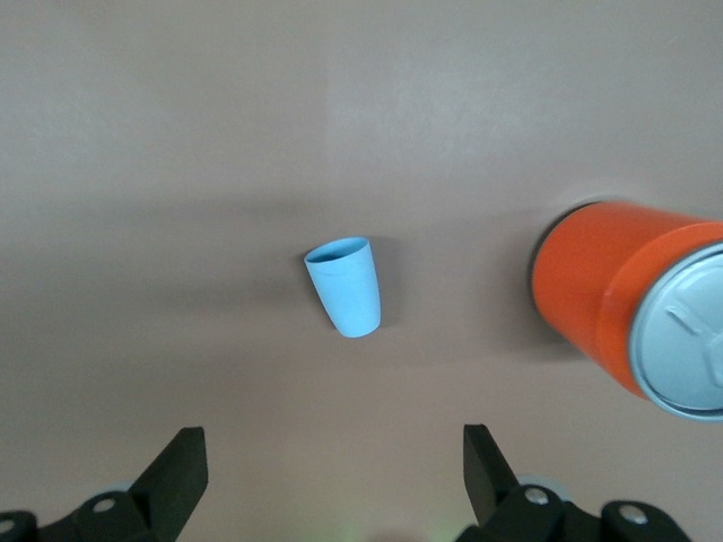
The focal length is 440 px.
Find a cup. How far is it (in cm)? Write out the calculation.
Position in the image: (348, 287)
Edges: (332, 242), (369, 333)
Size in pixels = sqrt((369 - 332)**2 + (333 - 242)**2) = 98 px
Physical size ~ 11.9 cm
Distance from the camera = focal length * physical size / size in pixels = 440 * 11.9 / 98 = 53.4 cm
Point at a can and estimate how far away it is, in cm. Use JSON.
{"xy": [599, 298], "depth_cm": 40.2}
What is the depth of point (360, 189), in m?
0.521
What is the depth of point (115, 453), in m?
0.624
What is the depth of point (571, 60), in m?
0.482
